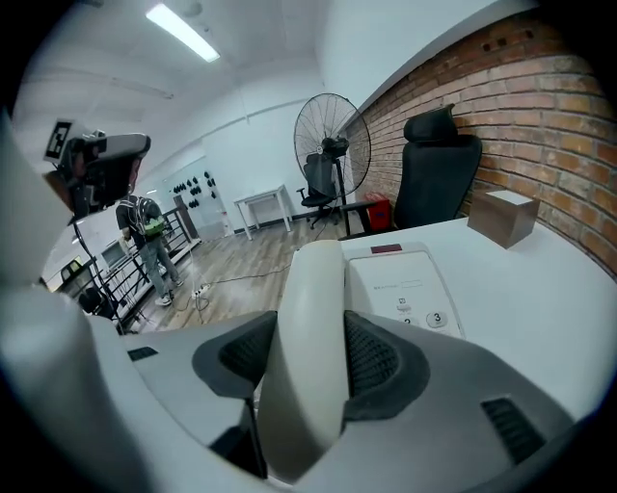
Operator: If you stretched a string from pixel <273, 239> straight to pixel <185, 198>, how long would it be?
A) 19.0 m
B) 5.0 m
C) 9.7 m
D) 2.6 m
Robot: B) 5.0 m
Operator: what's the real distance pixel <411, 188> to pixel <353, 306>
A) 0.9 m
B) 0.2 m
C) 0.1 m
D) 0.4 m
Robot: A) 0.9 m
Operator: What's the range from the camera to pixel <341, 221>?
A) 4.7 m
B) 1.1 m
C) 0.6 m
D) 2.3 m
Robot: D) 2.3 m
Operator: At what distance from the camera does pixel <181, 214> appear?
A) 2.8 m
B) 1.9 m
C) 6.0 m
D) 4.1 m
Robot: A) 2.8 m
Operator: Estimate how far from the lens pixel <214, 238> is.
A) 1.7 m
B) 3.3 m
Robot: B) 3.3 m
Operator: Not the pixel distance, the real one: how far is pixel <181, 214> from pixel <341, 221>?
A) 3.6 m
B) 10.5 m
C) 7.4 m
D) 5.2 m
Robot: A) 3.6 m
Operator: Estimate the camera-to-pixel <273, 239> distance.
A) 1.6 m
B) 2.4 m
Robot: B) 2.4 m
